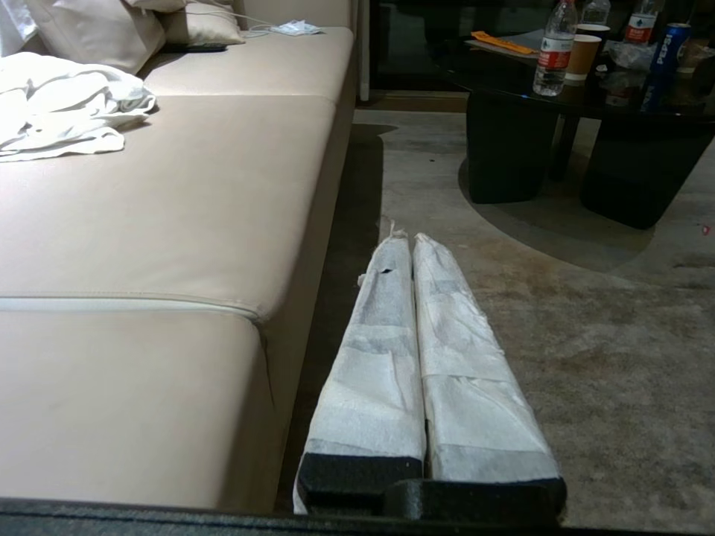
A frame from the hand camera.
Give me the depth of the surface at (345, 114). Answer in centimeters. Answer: 133.6cm.
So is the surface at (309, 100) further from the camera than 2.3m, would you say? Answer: No.
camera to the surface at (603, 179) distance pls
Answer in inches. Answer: 58.2in.
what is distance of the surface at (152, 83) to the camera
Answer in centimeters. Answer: 119.2cm.
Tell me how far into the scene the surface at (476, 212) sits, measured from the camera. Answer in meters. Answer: 1.544m.
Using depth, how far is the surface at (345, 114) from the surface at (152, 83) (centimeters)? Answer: 48.9cm.
